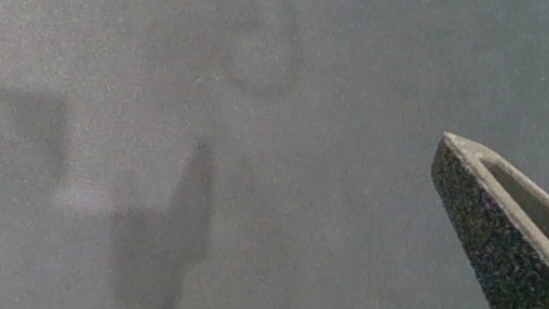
range to the spot at (15,17)	22.5cm
the spot at (297,97) to the spot at (280,279) straight line	8.9cm
d(the spot at (269,269), the spot at (15,17))	16.5cm
distance the spot at (546,131) to the spot at (269,188)	17.0cm
the spot at (280,279) distance from viewpoint	29.5cm
the spot at (297,97) depth	28.7cm
the spot at (375,284) z-depth	32.1cm
